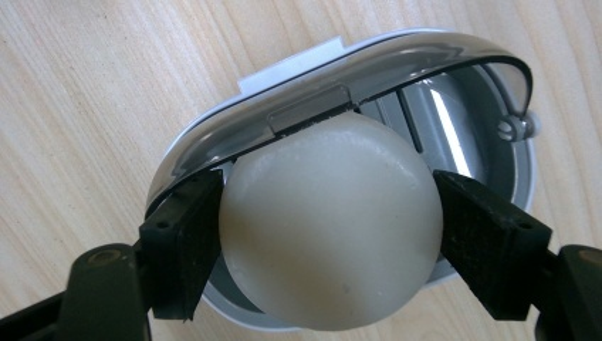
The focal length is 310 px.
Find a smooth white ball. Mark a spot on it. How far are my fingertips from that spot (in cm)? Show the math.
Where the fingertips would meet: pixel (324, 188), depth ≈ 11.2 cm
Smooth white ball: pixel (331, 216), depth ≈ 7.6 cm
Ahead = object depth − fingertip depth = 7.6 − 11.2 = -3.6 cm
Right of the fingertips ≈ -0.1 cm
Down from the fingertips ≈ 0.5 cm
Total distance = √(ahead² + right² + down²) = √((-3.6)² + (-0.1)² + 0.5²) = 3.6 cm
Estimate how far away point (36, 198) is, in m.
0.15
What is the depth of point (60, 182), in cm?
15.3
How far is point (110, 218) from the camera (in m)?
0.16
